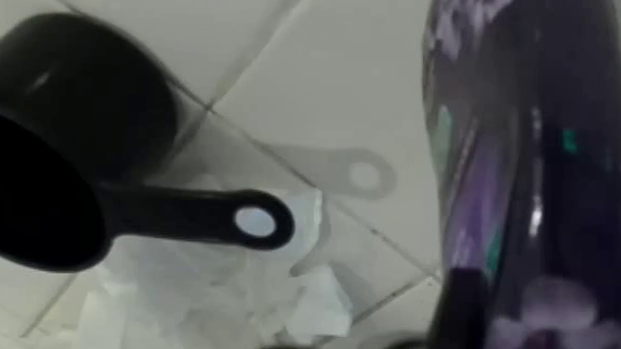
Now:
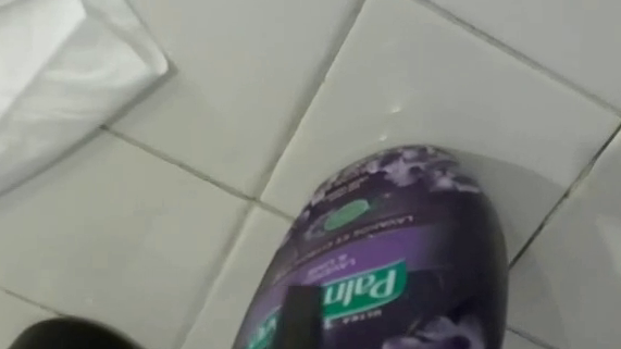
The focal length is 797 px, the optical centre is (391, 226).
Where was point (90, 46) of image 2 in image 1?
out of view
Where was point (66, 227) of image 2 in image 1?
out of view
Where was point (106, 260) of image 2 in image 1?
out of view
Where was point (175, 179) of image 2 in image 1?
out of view
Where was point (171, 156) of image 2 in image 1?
out of view
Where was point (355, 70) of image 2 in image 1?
out of view
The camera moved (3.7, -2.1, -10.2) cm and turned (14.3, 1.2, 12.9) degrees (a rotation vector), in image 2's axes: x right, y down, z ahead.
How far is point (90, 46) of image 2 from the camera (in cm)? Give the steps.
Match in image 1: out of view, so can't triangulate
Depth by eye ≈ 30.8 cm
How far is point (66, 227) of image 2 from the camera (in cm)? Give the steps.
Match in image 1: out of view, so can't triangulate
Depth by eye ≈ 36.6 cm
